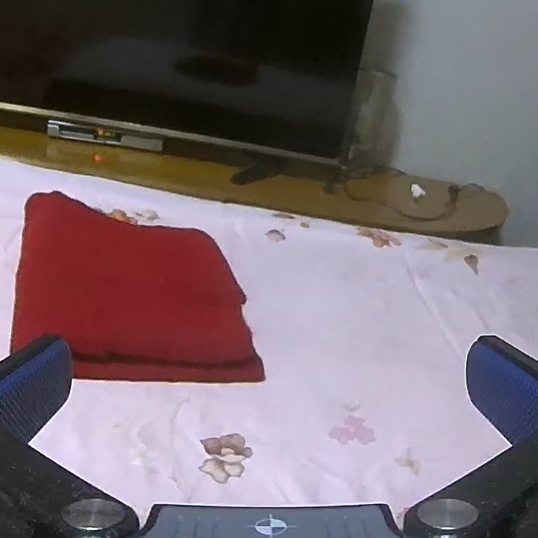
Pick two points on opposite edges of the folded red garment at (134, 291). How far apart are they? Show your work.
Real size ≈ 22.3 cm
Endpoints: (16, 280), (244, 302)
Apparent size = √((244 − 16)² + (302 − 280)²) = 229 px
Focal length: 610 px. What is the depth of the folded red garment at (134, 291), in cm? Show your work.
Distance = focal length × real size / apparent size = 610 × 22.3 / 229 = 59.4 cm
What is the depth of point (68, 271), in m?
0.563
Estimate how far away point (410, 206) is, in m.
1.387
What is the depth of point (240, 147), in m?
1.349
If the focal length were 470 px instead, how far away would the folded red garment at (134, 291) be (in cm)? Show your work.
Distance = focal length × real size / apparent size = 470 × 22.3 / 229 = 45.8 cm
